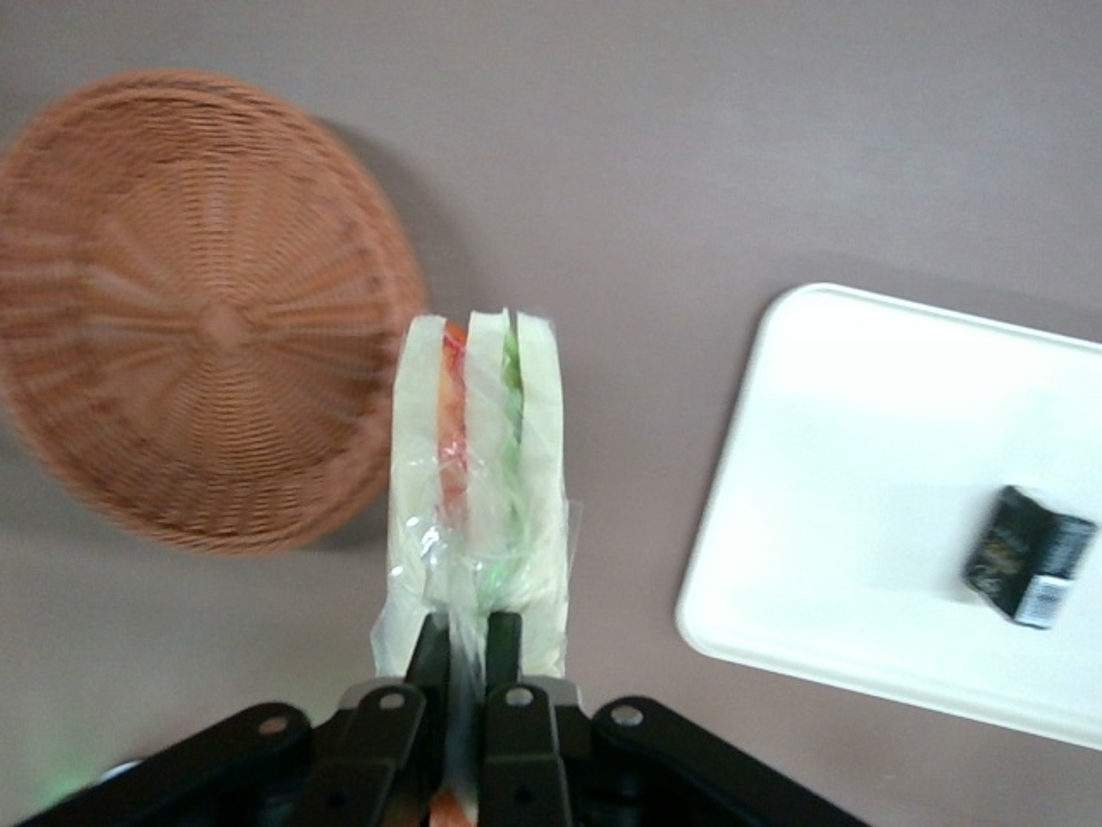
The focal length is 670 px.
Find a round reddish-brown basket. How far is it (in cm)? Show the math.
Position in the image: (212, 288)
Edges: (212, 76), (212, 550)
Apparent span = 550 - 76 = 474 px
Physical span ≈ 28.6 cm
Depth = focal length * physical span / apparent span = 670 * 28.6 / 474 = 40.4 cm
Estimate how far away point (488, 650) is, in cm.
13.6
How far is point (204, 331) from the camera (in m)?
0.444
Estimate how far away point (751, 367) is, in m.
0.425
